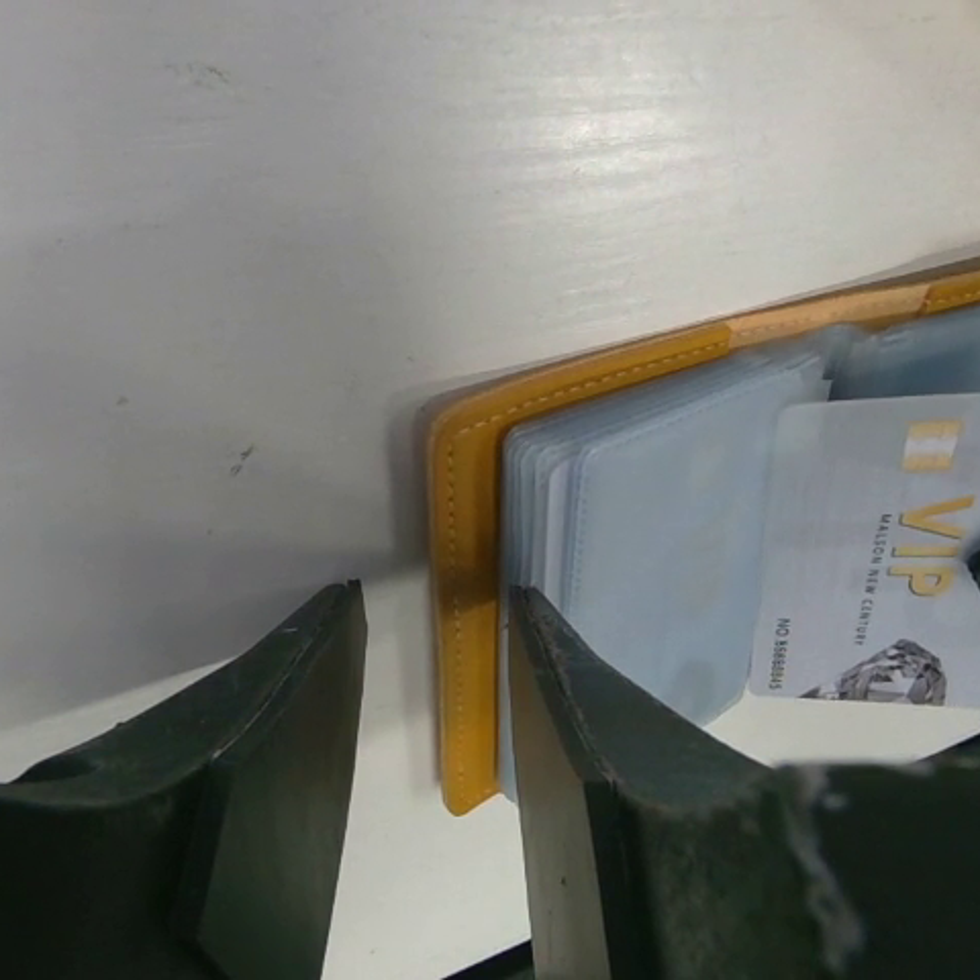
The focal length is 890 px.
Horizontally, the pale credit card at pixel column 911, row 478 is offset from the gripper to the right.
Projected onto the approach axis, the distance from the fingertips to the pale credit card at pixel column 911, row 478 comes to 26 millimetres.
